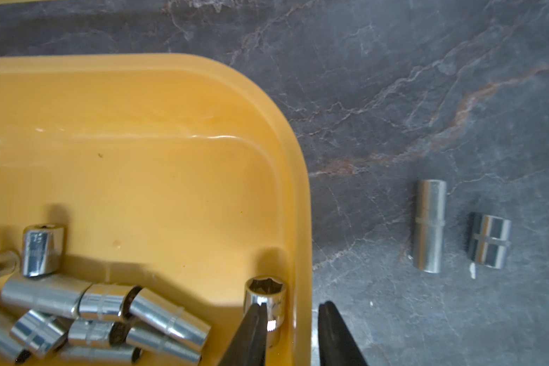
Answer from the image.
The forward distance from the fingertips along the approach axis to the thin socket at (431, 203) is 0.049m.
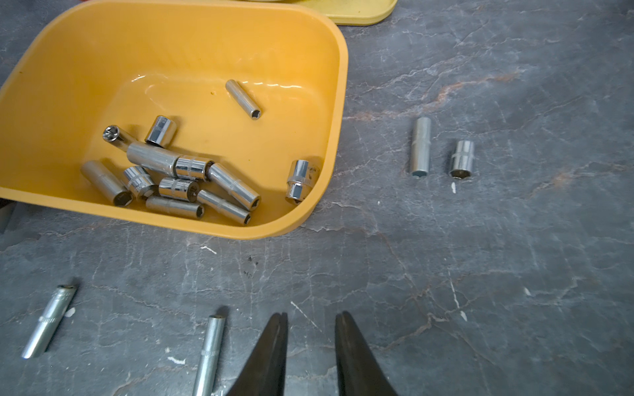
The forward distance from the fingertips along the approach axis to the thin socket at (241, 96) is 0.164m.
